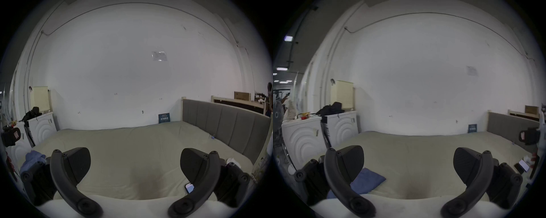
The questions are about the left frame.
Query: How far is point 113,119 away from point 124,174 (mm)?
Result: It's about 812 mm.
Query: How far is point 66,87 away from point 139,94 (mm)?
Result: It's about 1182 mm.
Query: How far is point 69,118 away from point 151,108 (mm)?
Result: It's about 1358 mm.
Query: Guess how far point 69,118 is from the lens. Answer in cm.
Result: The camera is 104.7 cm from point 69,118.
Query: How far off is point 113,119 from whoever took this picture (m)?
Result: I'd estimate 1.089 m.
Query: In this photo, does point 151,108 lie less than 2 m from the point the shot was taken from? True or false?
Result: true
